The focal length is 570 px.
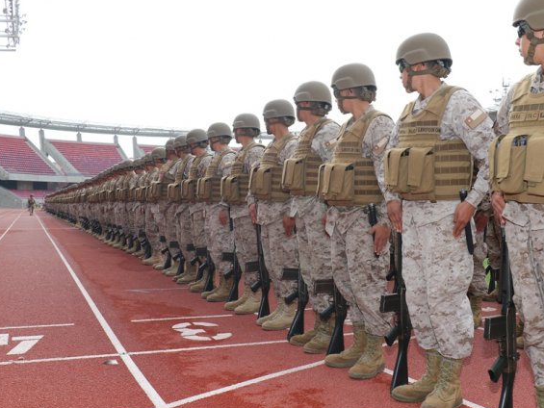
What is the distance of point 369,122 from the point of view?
453cm

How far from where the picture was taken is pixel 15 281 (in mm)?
10140

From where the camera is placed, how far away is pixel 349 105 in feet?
15.9

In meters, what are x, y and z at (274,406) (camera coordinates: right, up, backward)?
(0.02, -1.35, -3.80)

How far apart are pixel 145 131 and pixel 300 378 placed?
79154 mm

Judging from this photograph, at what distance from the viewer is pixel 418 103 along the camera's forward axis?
3907 millimetres

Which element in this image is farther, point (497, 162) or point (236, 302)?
point (236, 302)

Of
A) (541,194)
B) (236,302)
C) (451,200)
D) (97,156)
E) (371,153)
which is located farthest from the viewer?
(97,156)

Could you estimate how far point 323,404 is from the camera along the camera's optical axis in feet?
12.5

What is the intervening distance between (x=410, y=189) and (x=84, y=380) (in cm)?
293

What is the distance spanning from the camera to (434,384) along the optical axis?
3.83 m

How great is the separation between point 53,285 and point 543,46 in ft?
28.6

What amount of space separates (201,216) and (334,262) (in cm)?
454

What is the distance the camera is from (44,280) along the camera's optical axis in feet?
33.7

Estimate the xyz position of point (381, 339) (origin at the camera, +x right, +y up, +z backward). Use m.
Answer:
(0.88, -1.08, -4.50)

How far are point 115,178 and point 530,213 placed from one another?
17.1 meters

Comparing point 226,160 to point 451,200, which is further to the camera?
point 226,160

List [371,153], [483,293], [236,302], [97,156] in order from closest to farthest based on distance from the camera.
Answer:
[371,153], [483,293], [236,302], [97,156]

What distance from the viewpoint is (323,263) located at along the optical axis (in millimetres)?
5155

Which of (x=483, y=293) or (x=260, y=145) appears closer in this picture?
(x=483, y=293)

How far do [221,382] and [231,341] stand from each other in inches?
53.7

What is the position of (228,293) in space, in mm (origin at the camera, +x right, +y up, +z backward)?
(-608, -1258, -8102)

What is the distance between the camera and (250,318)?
683 cm
